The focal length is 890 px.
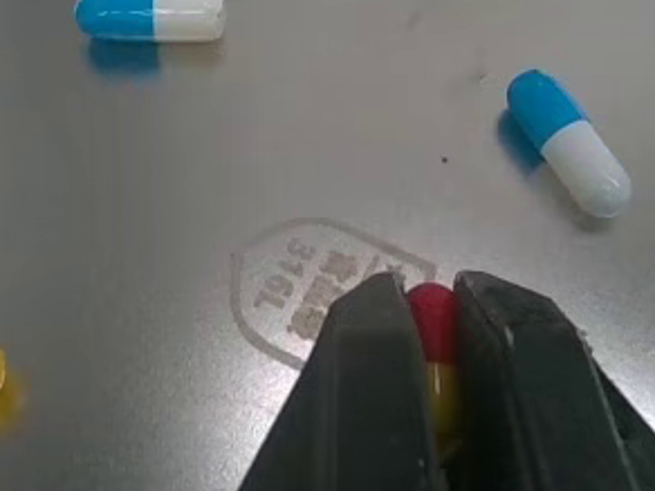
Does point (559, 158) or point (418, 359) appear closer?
point (418, 359)

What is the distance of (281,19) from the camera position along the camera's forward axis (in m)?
0.128

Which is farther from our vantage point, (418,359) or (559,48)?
(559,48)

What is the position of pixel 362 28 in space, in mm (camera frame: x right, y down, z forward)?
(5, -32, 128)

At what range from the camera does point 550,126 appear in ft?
0.371

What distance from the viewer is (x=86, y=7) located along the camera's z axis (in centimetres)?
12.0

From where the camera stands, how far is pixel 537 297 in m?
0.091

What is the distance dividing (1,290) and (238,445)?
34 mm

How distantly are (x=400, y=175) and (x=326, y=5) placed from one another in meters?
0.031

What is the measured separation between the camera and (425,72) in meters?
0.124

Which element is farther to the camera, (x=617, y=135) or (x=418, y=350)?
(x=617, y=135)

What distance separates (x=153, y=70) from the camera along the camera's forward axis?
0.123 meters

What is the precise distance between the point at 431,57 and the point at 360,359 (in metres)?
0.060

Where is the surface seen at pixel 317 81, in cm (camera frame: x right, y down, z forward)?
(-0.1, -2.3, 12.3)

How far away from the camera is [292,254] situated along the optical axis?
0.109 m

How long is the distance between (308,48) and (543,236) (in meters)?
0.043

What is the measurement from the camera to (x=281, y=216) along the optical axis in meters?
0.112
